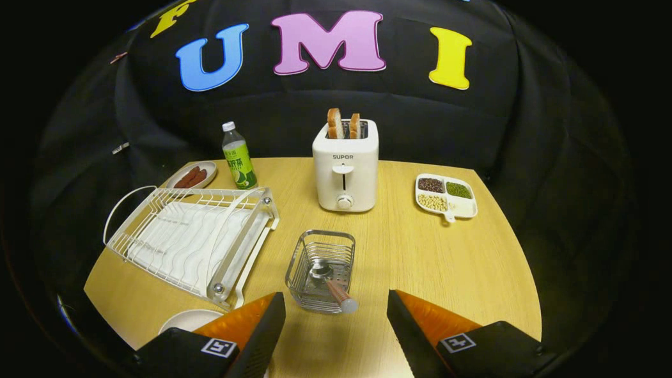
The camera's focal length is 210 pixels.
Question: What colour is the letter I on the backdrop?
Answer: The letter I is yellow.

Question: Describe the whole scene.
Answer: A wooden table holds a toaster with bread in it, a drink bottle, a dish rack, a wire basket with a utensil inside, and some dishes of food. Behind the table hangs a dark cloth with large colourful letters on it. The two jaws of a gripper reach in from the bottom of the view.

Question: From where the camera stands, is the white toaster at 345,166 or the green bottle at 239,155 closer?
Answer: white toaster

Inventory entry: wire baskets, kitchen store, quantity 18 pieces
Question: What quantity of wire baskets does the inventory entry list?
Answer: 18 pieces

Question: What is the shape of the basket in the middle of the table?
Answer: Rectangular with rounded corners

